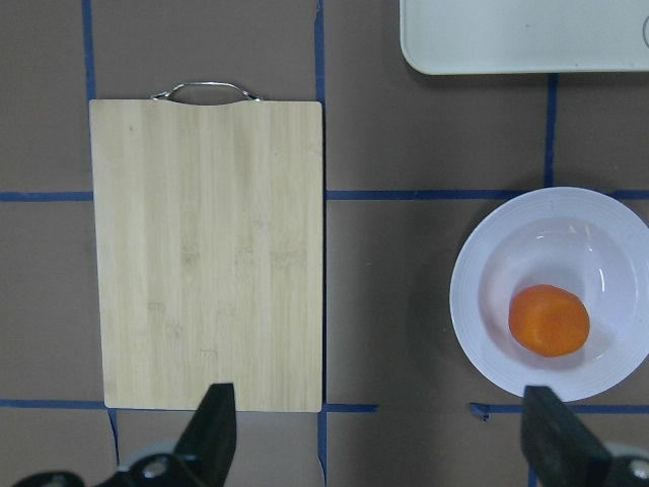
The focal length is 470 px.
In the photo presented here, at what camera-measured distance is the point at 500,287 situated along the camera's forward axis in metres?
0.502

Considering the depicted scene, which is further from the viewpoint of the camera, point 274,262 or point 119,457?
point 119,457

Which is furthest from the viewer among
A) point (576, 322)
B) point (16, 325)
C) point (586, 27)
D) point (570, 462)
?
point (16, 325)

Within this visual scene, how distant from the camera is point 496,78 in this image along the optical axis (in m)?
0.486

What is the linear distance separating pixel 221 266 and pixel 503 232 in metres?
0.295

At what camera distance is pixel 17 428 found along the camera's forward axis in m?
0.540

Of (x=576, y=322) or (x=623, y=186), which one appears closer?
(x=576, y=322)

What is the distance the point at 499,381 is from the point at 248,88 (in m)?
0.402

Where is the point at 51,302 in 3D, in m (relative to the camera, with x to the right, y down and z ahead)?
(-0.306, 0.064, 0.521)

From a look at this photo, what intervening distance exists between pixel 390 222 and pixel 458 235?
75 mm

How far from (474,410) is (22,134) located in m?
0.576

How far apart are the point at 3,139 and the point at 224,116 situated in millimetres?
242

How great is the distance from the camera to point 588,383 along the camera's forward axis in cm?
49.5

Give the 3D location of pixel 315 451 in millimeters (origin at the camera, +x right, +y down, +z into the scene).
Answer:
(-13, 235, 536)

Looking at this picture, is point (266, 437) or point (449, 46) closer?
point (449, 46)

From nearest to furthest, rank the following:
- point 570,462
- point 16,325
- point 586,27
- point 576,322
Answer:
1. point 570,462
2. point 576,322
3. point 586,27
4. point 16,325

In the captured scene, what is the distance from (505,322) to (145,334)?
0.391 meters

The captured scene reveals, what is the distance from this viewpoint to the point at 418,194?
1.645 feet

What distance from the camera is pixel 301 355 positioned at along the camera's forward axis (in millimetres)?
511

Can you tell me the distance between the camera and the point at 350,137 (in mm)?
495

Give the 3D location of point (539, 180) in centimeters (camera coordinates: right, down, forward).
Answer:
(22.6, -6.9, 50.0)

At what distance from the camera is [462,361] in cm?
52.4

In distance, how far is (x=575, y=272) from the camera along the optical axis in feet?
1.654
